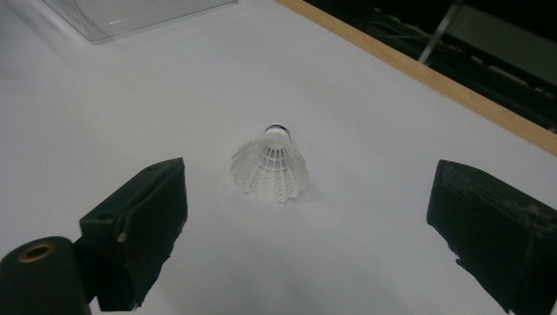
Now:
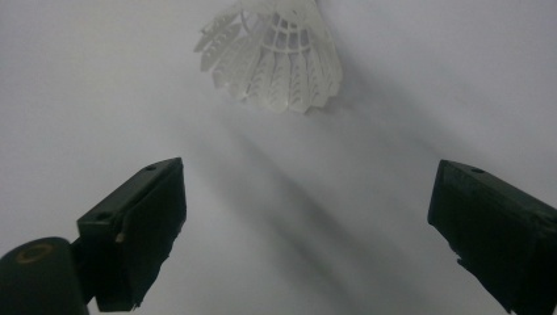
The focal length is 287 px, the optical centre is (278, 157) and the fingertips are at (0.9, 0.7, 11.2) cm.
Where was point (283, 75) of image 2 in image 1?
[271, 181]
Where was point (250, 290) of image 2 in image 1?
out of view
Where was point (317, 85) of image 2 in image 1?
[292, 186]
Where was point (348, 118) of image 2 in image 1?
[310, 208]
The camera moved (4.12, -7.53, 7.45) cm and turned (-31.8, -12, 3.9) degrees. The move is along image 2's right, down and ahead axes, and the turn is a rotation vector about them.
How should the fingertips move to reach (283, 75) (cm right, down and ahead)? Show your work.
In image 1: (271, 181)
Lens distortion: small
Without the rotation = (271, 181) rotated by (31.8, 12, -3.9) degrees = (332, 7)
Parallax in y = 7 − 75 = -68 px
Pixels from centre = 7 − 157 = -150 px
Depth = (focal length × move down − pixels from centre × move ahead) ÷ parallax = (287 × (-7.53) − (-150) × 7.45) ÷ (-68) = (-2161.11 − (-1117.5)) ÷ (-68) = -1043.61 ÷ (-68) = 15.3 cm
Right of the camera = (x − centre x) × depth ÷ focal length = (283 − 278) × 15.3 ÷ 287 = 0.3 cm
Down from the camera = (y − centre y) × depth ÷ focal length = (75 − 157) × 15.3 ÷ 287 = -4.4 cm
Offset = (right, down, depth) − fingertips = (0.3, -4.4, 15.3) − (0.9, 0.7, 11.2) = (-0.6, -5.1, 4.1) cm
Between the fingers? no
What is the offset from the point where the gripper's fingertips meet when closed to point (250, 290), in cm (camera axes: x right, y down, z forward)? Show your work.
In image 1: out of view, so can't triangulate
Depth ≈ 14.6 cm
Right of the camera = (x − centre x) × depth ÷ focal length = (250 − 278) × 14.6 ÷ 287 = -1.4 cm
Down from the camera = (y − centre y) × depth ÷ focal length = (290 − 157) × 14.6 ÷ 287 = 6.8 cm
Offset = (right, down, depth) − fingertips = (-1.4, 6.8, 14.6) − (0.9, 0.7, 11.2) = (-2.3, 6.1, 3.4) cm
Between the fingers? no
